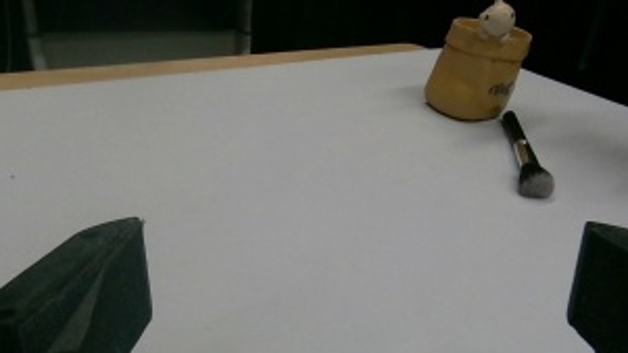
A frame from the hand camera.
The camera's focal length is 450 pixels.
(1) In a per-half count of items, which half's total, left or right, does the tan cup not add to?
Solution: left
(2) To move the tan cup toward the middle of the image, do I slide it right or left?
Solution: left
